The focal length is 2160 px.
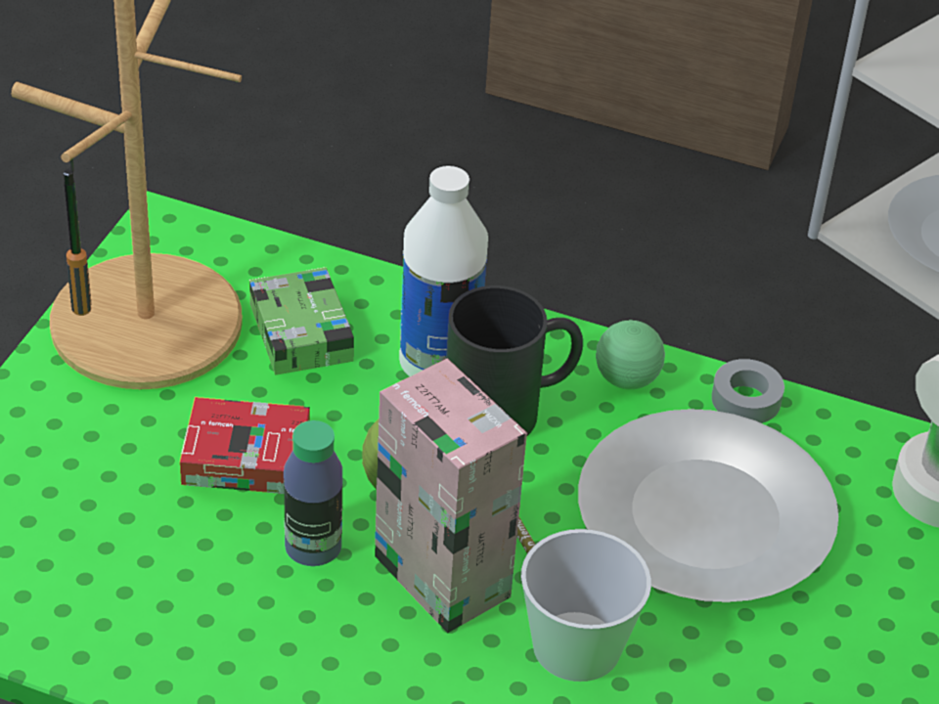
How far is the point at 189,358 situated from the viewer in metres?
1.759

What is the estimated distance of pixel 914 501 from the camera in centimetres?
167.6

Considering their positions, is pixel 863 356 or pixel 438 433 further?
pixel 863 356

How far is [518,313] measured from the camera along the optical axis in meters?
1.716

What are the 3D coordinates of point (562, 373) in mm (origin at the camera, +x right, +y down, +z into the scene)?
(75, 17, 1740)

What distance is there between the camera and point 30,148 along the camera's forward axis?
297.3 centimetres

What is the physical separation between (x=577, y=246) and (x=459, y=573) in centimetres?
138.0

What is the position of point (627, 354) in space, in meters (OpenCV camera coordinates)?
(0.127, 0.002, 1.739)

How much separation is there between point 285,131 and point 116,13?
1.446 meters

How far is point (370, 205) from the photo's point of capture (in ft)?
9.579

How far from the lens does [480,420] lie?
1494 millimetres

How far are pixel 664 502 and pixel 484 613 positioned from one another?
182 mm

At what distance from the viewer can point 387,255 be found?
112.07 inches

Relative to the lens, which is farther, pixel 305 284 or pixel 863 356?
pixel 863 356

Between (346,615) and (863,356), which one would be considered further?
(863,356)

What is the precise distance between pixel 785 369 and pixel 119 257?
1.130 meters

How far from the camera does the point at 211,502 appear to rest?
5.459 ft
